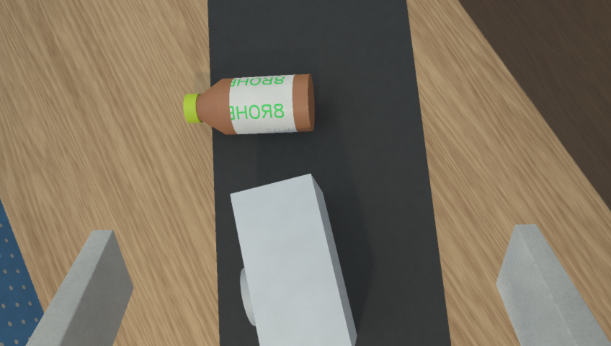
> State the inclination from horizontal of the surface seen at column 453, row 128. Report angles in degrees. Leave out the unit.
0
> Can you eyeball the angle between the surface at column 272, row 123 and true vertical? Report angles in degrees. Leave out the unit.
29
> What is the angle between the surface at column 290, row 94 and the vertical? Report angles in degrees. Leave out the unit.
88
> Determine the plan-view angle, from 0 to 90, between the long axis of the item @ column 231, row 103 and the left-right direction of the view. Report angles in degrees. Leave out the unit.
0
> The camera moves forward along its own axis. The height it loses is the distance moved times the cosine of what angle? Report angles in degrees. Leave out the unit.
14
